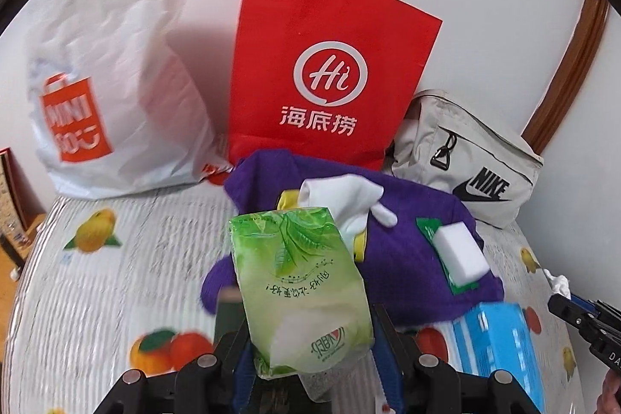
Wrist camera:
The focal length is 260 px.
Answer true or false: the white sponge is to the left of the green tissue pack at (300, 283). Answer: false
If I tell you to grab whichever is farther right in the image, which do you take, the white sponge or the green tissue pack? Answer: the white sponge
